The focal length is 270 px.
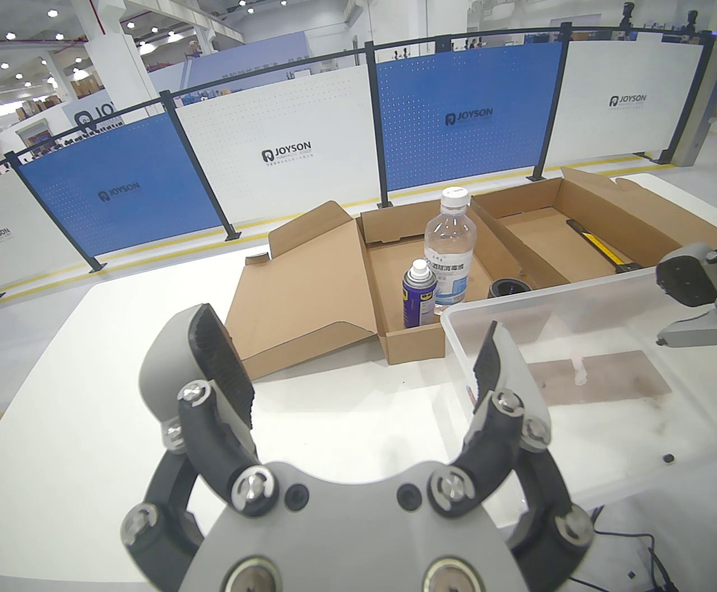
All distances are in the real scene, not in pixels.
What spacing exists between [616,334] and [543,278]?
12.1cm

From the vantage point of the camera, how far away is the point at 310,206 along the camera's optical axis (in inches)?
97.67

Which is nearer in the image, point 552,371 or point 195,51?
point 552,371

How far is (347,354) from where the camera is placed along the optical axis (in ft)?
1.311

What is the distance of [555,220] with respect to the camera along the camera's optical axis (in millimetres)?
546

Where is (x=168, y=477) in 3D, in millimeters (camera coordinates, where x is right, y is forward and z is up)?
(-53, 73, -48)

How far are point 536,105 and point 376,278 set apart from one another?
2649mm

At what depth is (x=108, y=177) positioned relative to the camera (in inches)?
82.23

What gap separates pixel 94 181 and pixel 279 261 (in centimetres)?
271.9

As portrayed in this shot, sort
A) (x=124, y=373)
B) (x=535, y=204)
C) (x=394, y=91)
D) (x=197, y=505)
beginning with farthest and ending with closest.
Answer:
(x=394, y=91) > (x=535, y=204) > (x=124, y=373) > (x=197, y=505)

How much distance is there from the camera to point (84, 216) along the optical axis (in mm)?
2279

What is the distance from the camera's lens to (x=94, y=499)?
0.301 meters

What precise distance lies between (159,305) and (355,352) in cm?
44.9

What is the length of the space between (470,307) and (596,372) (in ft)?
0.637

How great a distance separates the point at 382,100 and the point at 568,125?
1661 millimetres

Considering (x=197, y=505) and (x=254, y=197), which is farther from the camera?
(x=254, y=197)

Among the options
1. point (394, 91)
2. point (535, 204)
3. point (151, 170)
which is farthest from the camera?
point (151, 170)

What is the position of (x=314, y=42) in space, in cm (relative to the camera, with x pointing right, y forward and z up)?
(-35.5, 225.8, 237.0)

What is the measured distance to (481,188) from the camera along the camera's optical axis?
240.7 centimetres

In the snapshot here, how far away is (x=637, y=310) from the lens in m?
0.336

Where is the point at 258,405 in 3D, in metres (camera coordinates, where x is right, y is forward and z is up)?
(-0.130, 0.362, -0.132)

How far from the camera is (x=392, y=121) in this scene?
6.800 feet

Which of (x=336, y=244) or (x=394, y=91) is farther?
(x=394, y=91)
